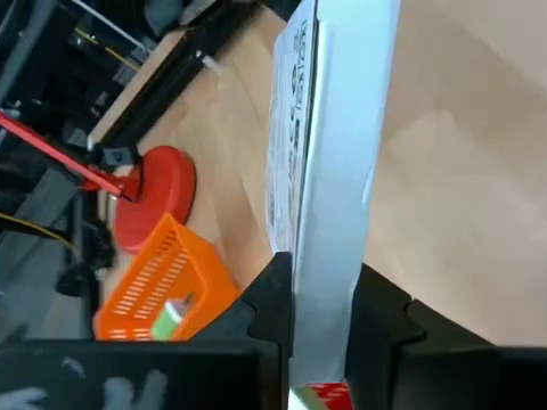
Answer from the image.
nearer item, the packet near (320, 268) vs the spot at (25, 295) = The packet near (320, 268).
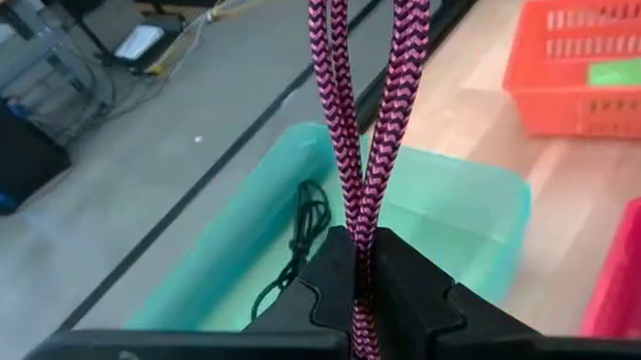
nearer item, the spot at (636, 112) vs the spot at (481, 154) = The spot at (636, 112).
